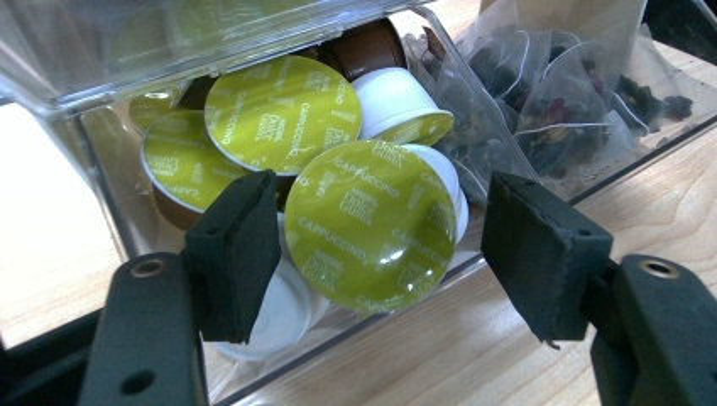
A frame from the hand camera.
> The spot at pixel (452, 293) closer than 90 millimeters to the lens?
No
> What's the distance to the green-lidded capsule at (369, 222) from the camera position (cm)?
10.9
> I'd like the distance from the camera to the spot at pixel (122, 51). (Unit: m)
0.096
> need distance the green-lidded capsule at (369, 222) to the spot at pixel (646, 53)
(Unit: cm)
18.4
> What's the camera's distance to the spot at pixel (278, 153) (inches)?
4.6
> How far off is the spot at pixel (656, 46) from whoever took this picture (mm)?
192
